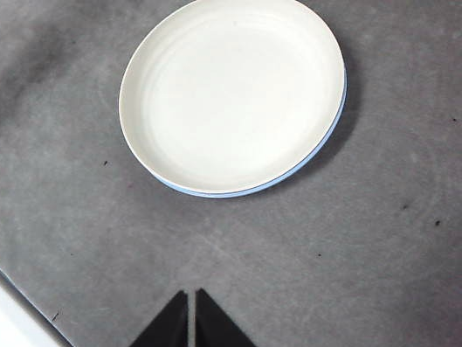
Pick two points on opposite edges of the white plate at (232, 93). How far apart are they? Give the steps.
Real size ≈ 20.5 cm
Edges: (119, 99), (344, 99)
Apparent size = 344 − 119 = 225 px
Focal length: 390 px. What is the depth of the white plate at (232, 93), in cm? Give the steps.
Depth = focal length × real size / apparent size = 390 × 20.5 / 225 = 35.5 cm
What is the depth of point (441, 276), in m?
0.280
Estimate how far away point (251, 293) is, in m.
0.318
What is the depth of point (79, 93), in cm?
45.3
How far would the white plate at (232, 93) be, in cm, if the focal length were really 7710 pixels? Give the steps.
Depth = focal length × real size / apparent size = 7710 × 20.5 / 225 = 702.5 cm
